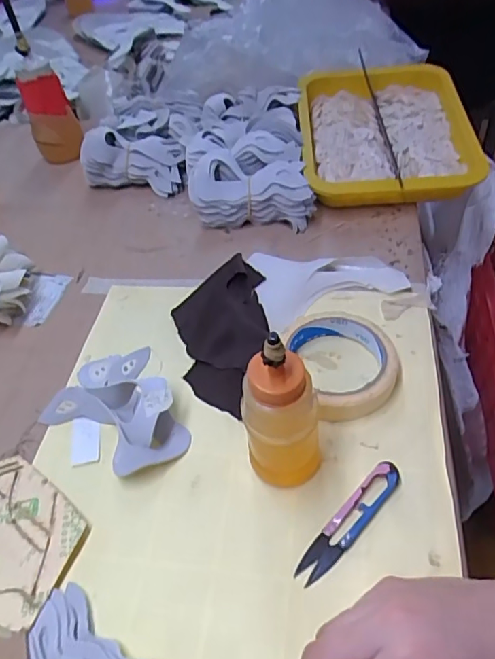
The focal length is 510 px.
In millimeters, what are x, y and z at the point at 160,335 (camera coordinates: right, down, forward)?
(-81, 5, 478)

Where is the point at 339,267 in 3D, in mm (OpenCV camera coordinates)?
(92, -62, 509)

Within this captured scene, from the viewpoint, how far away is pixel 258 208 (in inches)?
22.24

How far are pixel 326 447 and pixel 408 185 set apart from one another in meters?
0.30

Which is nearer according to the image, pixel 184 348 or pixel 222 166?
pixel 184 348

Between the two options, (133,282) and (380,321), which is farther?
(133,282)

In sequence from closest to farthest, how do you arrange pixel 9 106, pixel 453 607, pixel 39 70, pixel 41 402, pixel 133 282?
pixel 453 607 < pixel 41 402 < pixel 133 282 < pixel 39 70 < pixel 9 106

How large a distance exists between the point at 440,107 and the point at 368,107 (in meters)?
0.09

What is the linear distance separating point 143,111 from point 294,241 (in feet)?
1.03

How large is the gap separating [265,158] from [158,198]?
0.473 feet

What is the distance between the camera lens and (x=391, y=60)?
2.670 feet

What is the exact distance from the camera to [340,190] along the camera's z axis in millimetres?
549

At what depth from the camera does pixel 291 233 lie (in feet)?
1.87

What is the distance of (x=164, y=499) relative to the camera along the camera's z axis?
36.9 centimetres

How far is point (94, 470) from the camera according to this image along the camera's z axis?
0.39 m

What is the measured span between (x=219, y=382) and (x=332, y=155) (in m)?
0.34

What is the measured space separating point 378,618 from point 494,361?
0.61 meters

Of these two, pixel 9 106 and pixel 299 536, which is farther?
pixel 9 106

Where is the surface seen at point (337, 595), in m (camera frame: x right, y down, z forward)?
(0.057, 0.167, 0.321)

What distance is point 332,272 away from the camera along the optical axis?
0.50 m

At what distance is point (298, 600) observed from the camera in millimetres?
322

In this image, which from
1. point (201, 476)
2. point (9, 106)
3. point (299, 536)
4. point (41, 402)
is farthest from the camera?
point (9, 106)

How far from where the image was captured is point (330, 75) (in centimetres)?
69.3
